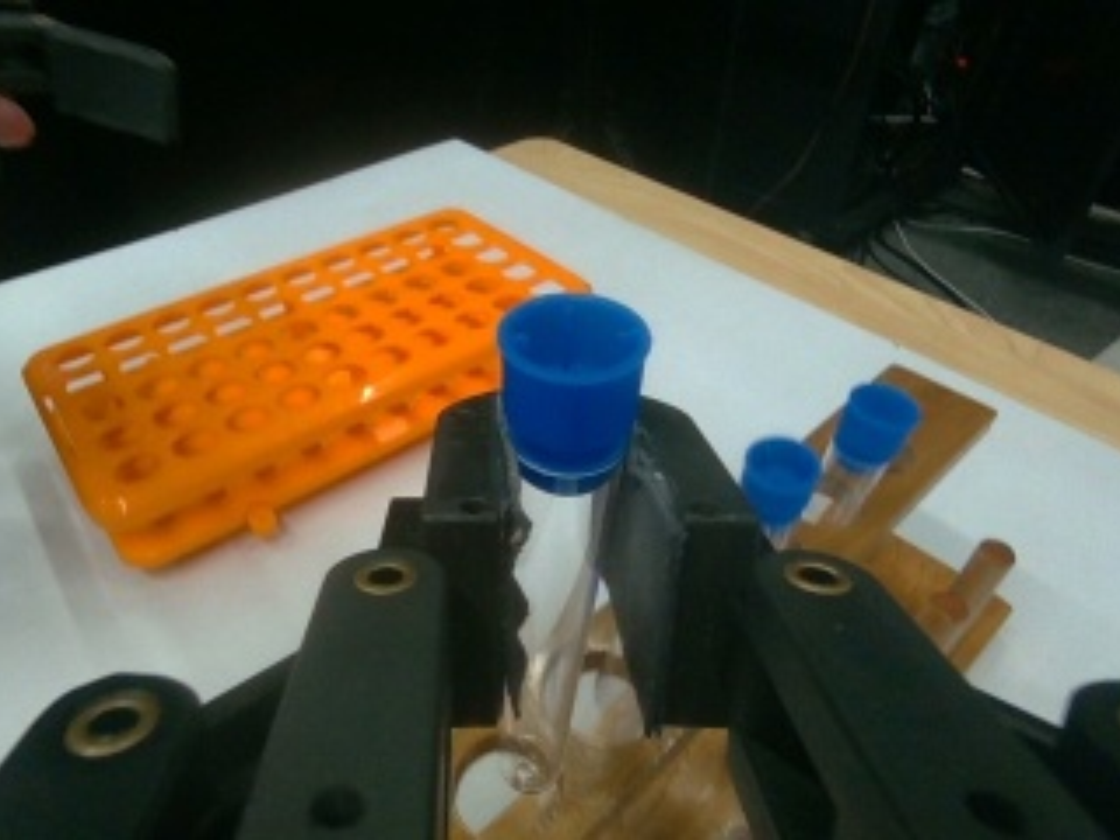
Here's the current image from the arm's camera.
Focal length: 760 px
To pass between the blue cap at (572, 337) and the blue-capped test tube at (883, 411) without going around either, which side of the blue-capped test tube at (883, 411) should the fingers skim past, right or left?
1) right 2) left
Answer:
2
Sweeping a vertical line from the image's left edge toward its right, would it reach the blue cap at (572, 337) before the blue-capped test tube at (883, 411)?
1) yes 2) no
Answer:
1
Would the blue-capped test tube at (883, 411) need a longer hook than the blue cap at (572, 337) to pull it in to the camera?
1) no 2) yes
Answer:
2
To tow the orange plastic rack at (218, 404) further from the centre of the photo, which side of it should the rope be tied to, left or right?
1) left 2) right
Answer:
1
